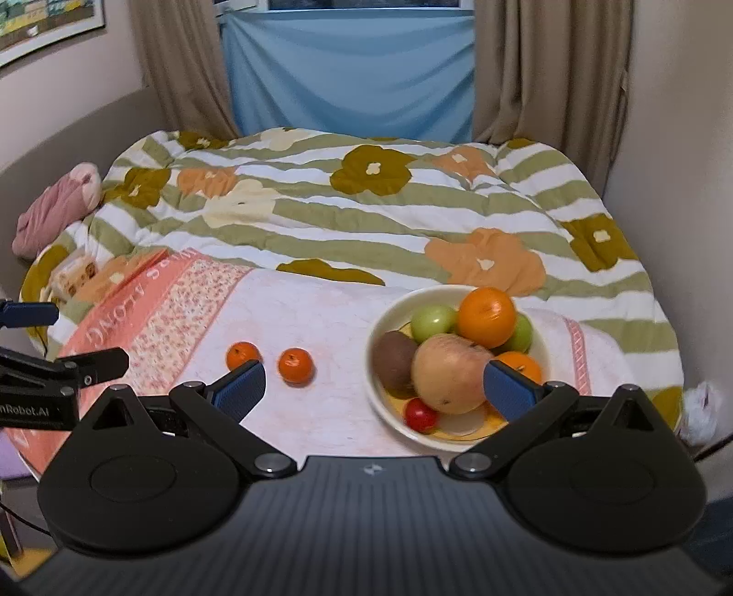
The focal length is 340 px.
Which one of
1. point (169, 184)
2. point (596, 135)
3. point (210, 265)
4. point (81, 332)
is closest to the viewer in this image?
point (81, 332)

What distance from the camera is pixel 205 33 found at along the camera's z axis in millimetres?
1060

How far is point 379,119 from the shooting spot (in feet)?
4.602

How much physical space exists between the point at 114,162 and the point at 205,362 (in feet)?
3.973

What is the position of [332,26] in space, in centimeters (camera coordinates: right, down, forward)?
(-16.6, -109.6, 114.6)

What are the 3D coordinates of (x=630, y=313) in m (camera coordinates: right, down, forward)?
(0.526, 0.059, 0.546)

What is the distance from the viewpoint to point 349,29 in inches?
45.19

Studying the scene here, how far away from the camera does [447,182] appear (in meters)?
0.882

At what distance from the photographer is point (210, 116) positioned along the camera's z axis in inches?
53.09

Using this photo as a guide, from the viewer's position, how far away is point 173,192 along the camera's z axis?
0.972 meters

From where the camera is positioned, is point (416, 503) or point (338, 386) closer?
point (416, 503)

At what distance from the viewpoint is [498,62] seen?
3.119ft

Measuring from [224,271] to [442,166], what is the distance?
78.9 cm

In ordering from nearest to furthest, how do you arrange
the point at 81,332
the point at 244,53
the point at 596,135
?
the point at 81,332
the point at 596,135
the point at 244,53

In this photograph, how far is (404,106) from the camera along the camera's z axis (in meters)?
1.344

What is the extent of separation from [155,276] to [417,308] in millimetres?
397

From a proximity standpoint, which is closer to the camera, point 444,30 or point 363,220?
point 363,220

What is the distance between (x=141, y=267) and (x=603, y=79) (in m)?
1.529

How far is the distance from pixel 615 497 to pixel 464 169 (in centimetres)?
110.6

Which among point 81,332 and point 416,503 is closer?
point 416,503

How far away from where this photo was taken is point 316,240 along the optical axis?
2.685ft

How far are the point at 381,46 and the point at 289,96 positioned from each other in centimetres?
48.4

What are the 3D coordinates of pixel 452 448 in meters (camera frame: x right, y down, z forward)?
(0.067, 0.134, 0.253)
